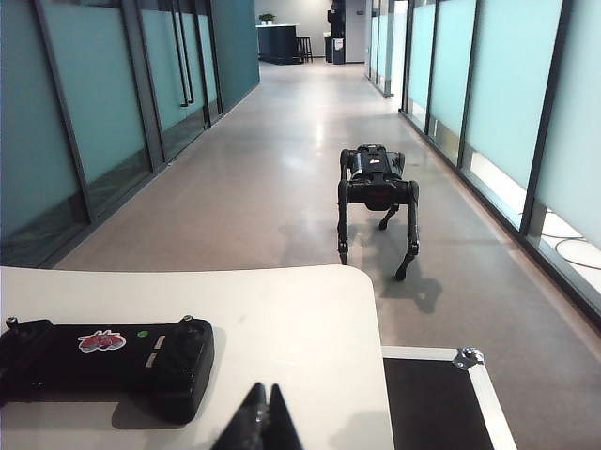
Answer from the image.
**side-to-side offset of the pinkish sticker near (103, 341) from fingertips**
For the pinkish sticker near (103, 341): 20.0 centimetres left.

**Distance from the jaw tips to the pinkish sticker near (103, 341) along the approach axis?**
24.0 centimetres or so.

